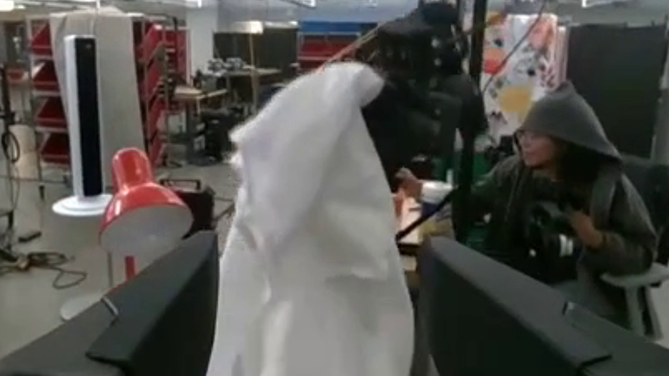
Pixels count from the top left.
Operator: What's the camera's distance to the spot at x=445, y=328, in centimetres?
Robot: 9.4
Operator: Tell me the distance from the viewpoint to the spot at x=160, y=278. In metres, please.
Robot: 0.079
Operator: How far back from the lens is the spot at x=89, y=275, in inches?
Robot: 140.2
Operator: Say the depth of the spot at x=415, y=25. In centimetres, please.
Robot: 52.6
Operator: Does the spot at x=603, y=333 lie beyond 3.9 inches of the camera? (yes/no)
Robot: No
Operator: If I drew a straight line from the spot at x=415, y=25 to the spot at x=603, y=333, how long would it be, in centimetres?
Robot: 49.0
